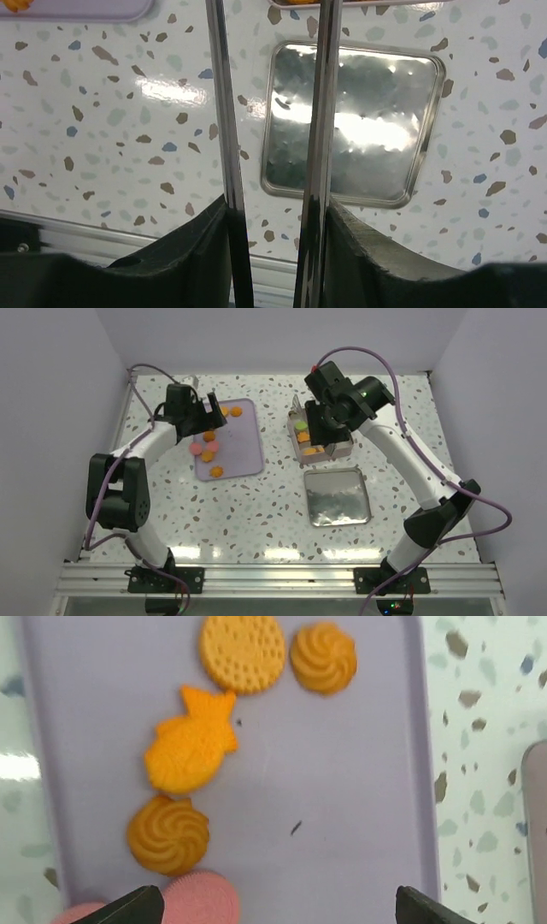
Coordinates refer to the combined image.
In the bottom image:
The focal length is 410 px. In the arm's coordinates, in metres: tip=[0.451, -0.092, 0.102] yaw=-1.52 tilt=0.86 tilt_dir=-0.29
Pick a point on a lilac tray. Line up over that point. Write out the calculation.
Lilac tray: at (345, 814)
Where the gripper would land: (226, 864)
Error right in the picture: about 0.077 m
Error up in the picture: about 0.028 m
Picture right, in the arm's axes = (cos(yaw), sin(yaw)) = (cos(-1.52), sin(-1.52)) = (0.051, -0.999)
Picture up, in the arm's axes = (-sin(yaw), cos(yaw)) = (0.999, 0.051)
Move = error right * picture right + error up * picture up = 0.077 * (0.051, -0.999) + 0.028 * (0.999, 0.051) = (0.032, -0.075) m
Goal = tip + move = (0.451, -0.092) + (0.032, -0.075) = (0.483, -0.167) m
Length of the move = sqrt(0.032^2 + (-0.075)^2) = 0.082 m
Lined up before moving (within 0.02 m)? 0.082 >= 0.02, so no
